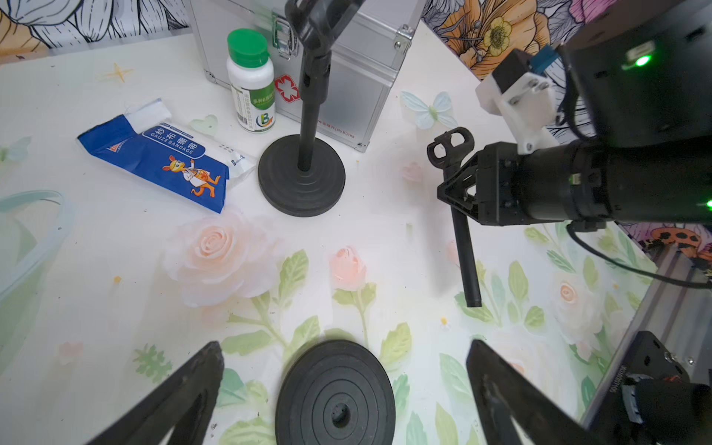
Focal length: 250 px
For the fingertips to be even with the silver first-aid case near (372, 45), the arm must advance 240 mm.
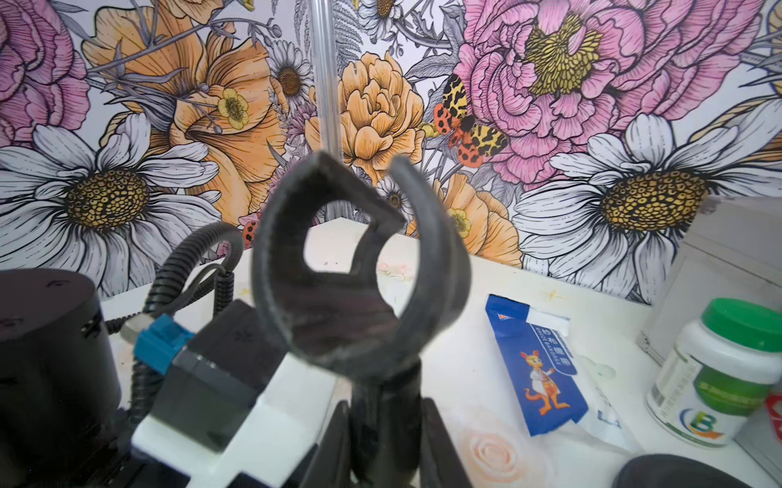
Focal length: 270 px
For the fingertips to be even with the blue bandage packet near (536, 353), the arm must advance 132 mm.
